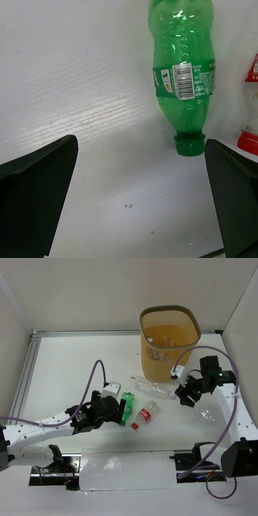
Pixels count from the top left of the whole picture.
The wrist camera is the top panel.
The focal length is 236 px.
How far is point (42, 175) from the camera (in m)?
0.104
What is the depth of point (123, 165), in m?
0.260
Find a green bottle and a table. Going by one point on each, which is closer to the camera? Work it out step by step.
Green bottle: at (183, 73), depth: about 20.3 cm
Table: at (48, 61), depth: about 25.9 cm
Comparison: 20.3 < 25.9
Answer: green bottle
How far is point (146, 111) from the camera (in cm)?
26.0
